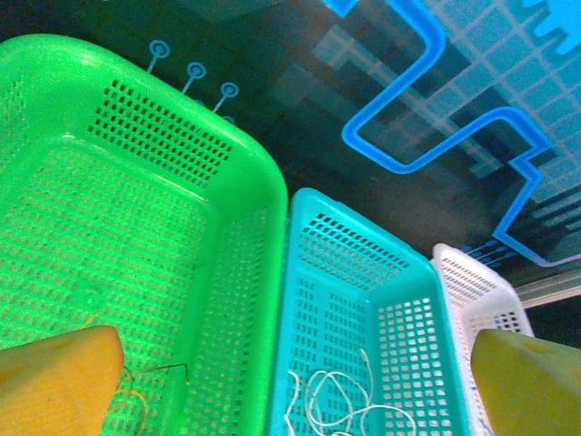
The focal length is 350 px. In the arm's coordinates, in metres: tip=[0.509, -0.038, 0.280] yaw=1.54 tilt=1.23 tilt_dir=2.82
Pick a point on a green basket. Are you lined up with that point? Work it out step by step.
Green basket: at (143, 208)
Spot straight below the gripper: (71, 431)
Error right in the picture ≈ -0.004 m
Error up in the picture ≈ 0.201 m
Picture right, in the arm's axes = (cos(yaw), sin(yaw)) = (cos(1.54), sin(1.54)) = (0.031, 1.000)
Picture up, in the arm's axes = (-sin(yaw), cos(yaw)) = (-1.000, 0.031)
Move = error right × picture right + error up × picture up = -0.004 × (0.031, 1.000) + 0.201 × (-1.000, 0.031) = (-0.201, 0.002) m
Goal = tip + move = (0.509, -0.038) + (-0.201, 0.002) = (0.308, -0.036) m
Length of the move = √((-0.201)² + 0.002²) = 0.201 m
Lined up (within 0.02 m)? 0.201 ≥ 0.02, so no
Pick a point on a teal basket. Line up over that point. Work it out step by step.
Teal basket: at (361, 291)
Spot straight below the gripper: (71, 431)
Error right in the picture ≈ 0.315 m
Error up in the picture ≈ 0.203 m
Picture right, in the arm's axes = (cos(yaw), sin(yaw)) = (cos(1.54), sin(1.54)) = (0.031, 1.000)
Picture up, in the arm's axes = (-sin(yaw), cos(yaw)) = (-1.000, 0.031)
Move = error right × picture right + error up × picture up = 0.315 × (0.031, 1.000) + 0.203 × (-1.000, 0.031) = (-0.193, 0.321) m
Goal = tip + move = (0.509, -0.038) + (-0.193, 0.321) = (0.316, 0.283) m
Length of the move = √((-0.193)² + 0.321²) = 0.375 m
Already lined up (within 0.02 m)? 0.375 ≥ 0.02, so no
